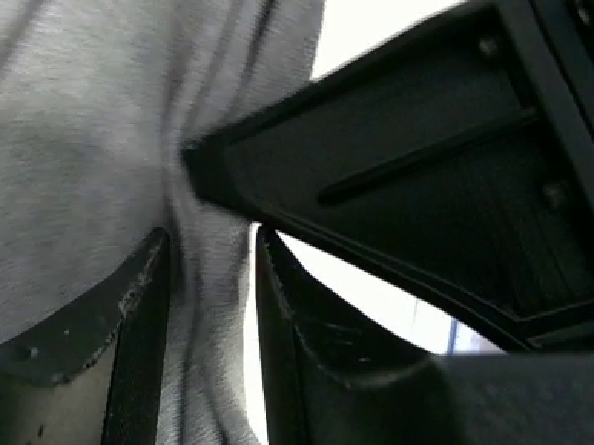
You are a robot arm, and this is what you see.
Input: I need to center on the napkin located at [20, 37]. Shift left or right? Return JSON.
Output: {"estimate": "left"}
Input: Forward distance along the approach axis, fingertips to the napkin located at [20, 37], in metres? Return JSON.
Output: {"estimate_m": 0.014}
